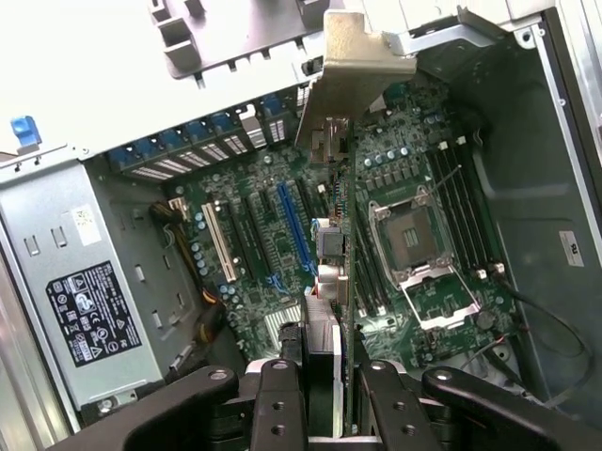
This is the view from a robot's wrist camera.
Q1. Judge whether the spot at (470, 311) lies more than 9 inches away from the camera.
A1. Yes.

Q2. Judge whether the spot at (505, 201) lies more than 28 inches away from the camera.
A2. No.

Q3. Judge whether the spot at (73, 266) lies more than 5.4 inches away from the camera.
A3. Yes.

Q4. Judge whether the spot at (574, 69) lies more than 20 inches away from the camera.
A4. No.

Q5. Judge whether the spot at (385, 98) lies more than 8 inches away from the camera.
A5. Yes.

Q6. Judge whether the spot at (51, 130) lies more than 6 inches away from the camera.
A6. Yes.

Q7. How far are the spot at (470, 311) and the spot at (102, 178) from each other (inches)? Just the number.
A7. 13.6

